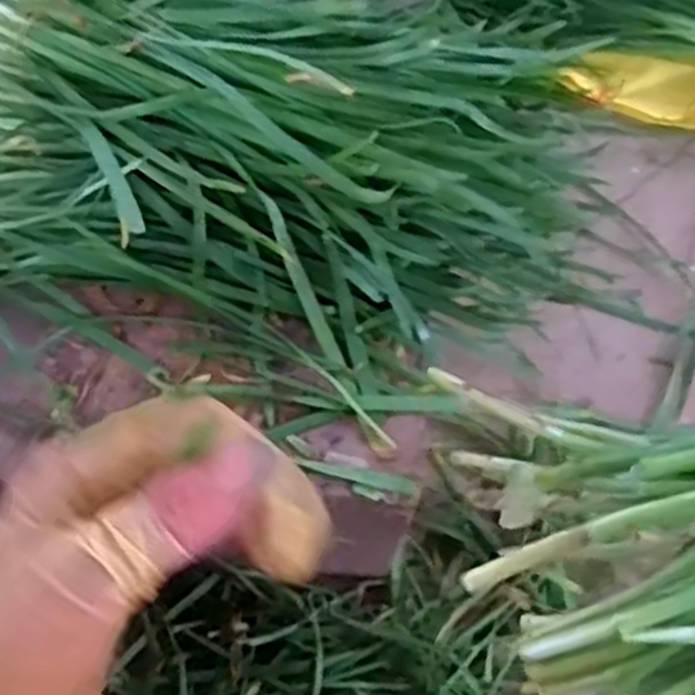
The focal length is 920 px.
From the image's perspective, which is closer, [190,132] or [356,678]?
[190,132]

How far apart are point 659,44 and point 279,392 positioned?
592 millimetres

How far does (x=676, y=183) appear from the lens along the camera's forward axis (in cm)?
86.4

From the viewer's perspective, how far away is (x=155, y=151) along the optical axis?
20.27 inches

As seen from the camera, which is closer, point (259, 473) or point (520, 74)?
point (259, 473)

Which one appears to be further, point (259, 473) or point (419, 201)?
point (419, 201)

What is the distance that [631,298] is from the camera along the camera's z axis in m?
0.82

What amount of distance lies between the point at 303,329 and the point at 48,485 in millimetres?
326

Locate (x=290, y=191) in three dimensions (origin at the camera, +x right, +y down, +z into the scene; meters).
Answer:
(-0.034, -0.092, 0.540)

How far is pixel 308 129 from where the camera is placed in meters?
0.53

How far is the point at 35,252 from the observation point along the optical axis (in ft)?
1.76

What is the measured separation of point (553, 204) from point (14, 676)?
44.7 cm

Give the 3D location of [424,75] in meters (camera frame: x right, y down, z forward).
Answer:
(0.047, -0.167, 0.566)

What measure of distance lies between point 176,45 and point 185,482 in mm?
344

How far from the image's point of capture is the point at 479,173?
0.56m

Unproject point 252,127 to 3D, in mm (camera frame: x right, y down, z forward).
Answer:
(-54, -125, 517)

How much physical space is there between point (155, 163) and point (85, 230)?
5.9 cm

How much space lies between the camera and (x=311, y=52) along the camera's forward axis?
0.55 m

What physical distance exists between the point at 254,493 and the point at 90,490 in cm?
4.4

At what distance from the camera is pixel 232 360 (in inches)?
21.62

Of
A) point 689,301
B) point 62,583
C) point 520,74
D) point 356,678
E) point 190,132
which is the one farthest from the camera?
point 689,301

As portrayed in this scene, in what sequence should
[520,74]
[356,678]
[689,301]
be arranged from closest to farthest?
[520,74], [356,678], [689,301]

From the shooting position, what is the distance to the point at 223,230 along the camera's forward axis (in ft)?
1.80
